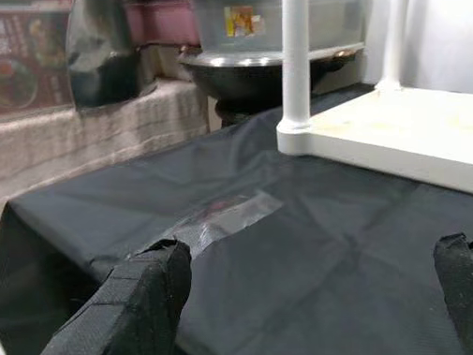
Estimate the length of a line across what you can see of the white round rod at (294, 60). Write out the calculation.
True size: about 3.2 cm
Endpoints: (283, 60), (308, 60)
Size in pixels = 308 - 283 = 25 px
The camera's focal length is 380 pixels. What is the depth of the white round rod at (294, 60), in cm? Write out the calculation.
Distance from the camera = focal length * true size / size in pixels = 380 * 3.2 / 25 = 48.6 cm
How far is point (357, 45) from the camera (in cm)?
87.2
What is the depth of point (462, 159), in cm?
43.3
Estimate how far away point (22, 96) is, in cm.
72.0
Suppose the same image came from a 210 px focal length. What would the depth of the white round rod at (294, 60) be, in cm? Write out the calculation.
Distance from the camera = focal length * true size / size in pixels = 210 * 3.2 / 25 = 26.9 cm
